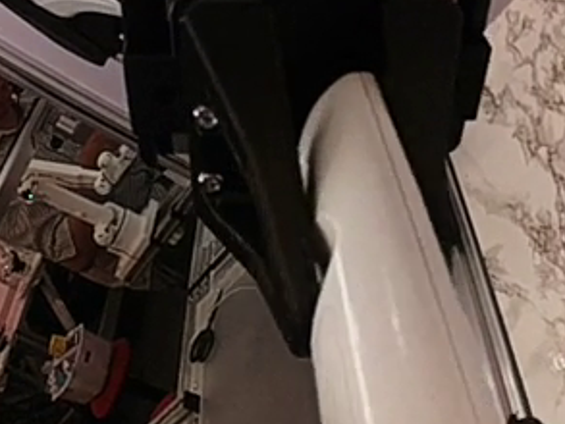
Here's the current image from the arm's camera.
**How far off is the point at [161, 313] from the point at [405, 336]?
[1] 1.84 metres [2] 0.83 metres [3] 1.23 metres [4] 2.74 metres**
[4]

**How far is the remote control seen at [396, 342] from me, looking through this camera?
[1] 0.19 metres [2] 0.02 metres [3] 0.09 metres [4] 0.04 metres**
[3]

**At what distance from the camera does the point at [400, 301] appear?
[1] 0.05 metres [2] 0.07 metres [3] 0.10 metres**
[3]

**How far does the point at [81, 22] lie from the point of view of this shot?
[1] 0.93 metres [2] 0.49 metres [3] 3.40 metres [4] 1.78 metres**
[2]

**Between the point at [139, 369] and the point at [209, 24], which is further from where the shot was taken?
[1] the point at [139, 369] [2] the point at [209, 24]**
[1]

**Do you think the point at [405, 336] or the point at [282, 207] is closer to the camera?
[1] the point at [405, 336] [2] the point at [282, 207]**
[1]

**What's the distance to the point at [161, 313] from the camera position?
[1] 2.75 metres [2] 1.78 metres**
[1]

**Distance between the point at [81, 22] and the point at [209, 24] please
[1] 0.38 metres [2] 0.26 metres**
[1]

